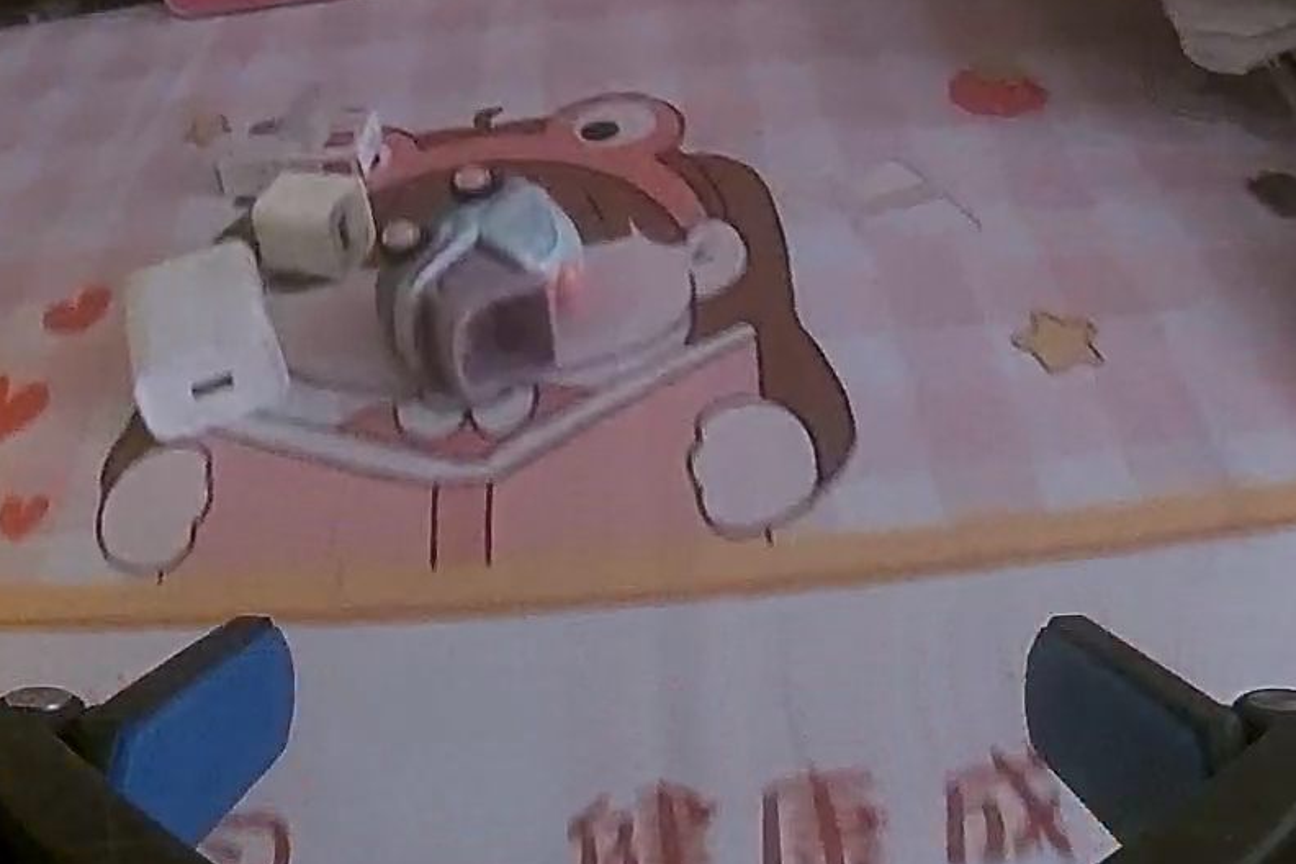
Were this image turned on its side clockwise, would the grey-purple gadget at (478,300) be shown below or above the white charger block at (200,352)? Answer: below
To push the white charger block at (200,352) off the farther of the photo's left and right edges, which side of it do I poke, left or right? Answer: left
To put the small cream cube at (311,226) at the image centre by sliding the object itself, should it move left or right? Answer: right
